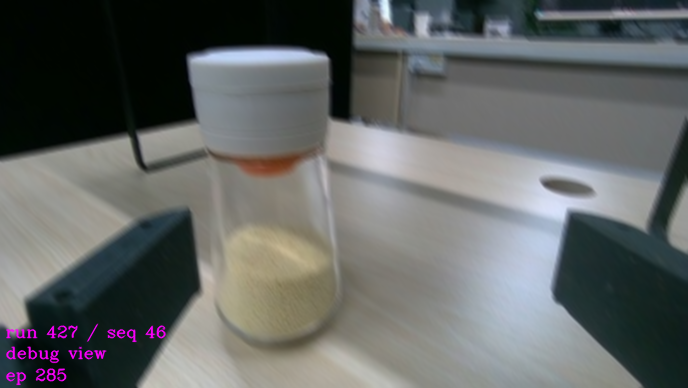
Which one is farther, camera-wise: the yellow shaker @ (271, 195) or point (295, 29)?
point (295, 29)
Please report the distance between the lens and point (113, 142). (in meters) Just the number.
0.497
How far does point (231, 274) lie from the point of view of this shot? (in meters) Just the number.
0.163
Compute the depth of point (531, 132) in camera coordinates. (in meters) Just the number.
1.534
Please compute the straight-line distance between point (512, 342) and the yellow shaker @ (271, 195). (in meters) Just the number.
0.146
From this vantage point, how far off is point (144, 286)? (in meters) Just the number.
0.070
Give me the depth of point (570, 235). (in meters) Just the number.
0.089
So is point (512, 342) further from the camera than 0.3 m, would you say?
no
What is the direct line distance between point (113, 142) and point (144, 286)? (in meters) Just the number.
0.514
